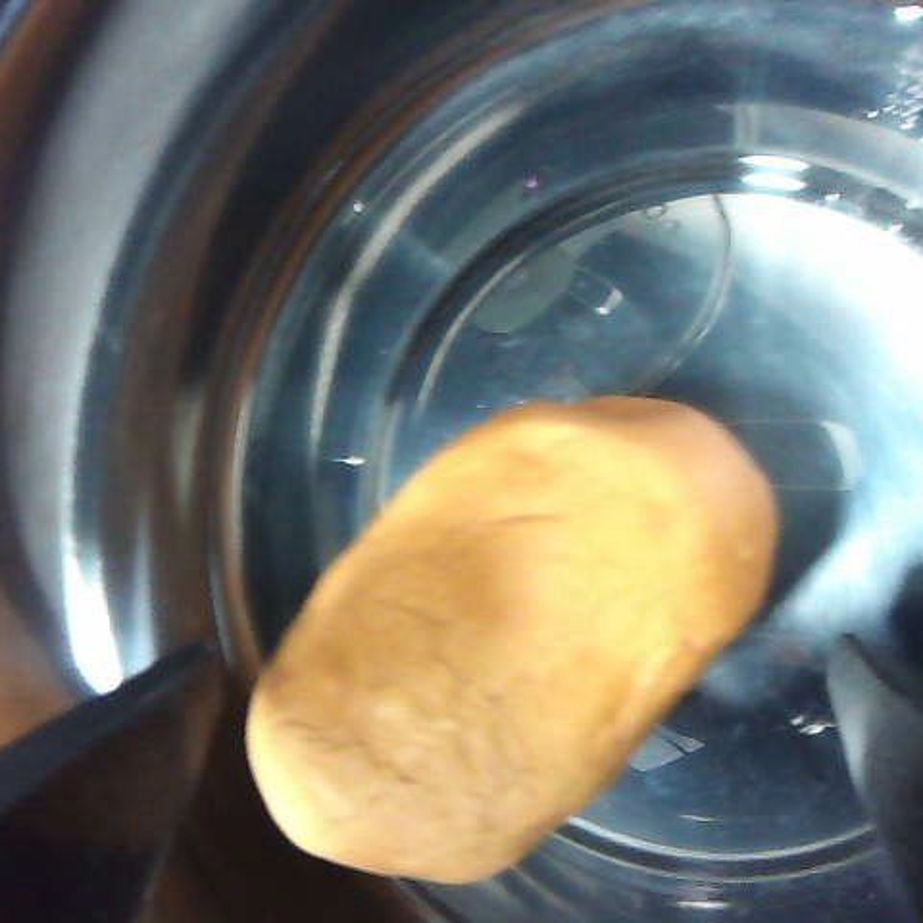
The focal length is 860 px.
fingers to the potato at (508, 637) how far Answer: Estimated at 1.7cm.
